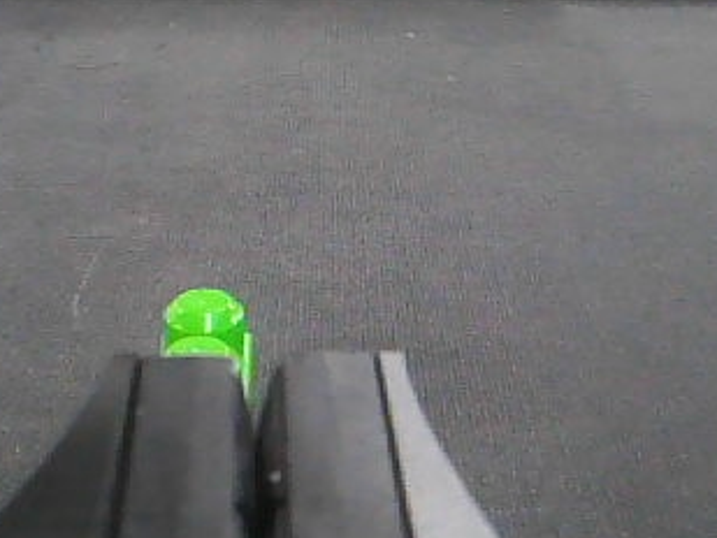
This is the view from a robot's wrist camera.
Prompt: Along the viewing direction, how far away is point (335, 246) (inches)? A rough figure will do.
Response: 22

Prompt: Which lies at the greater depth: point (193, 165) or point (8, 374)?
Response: point (193, 165)

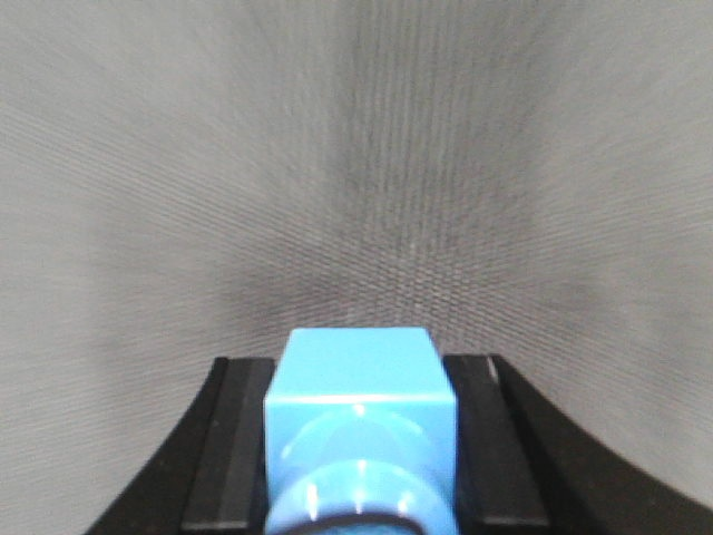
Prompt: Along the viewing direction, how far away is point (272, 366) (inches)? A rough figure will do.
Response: 4

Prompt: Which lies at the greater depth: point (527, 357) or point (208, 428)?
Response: point (527, 357)

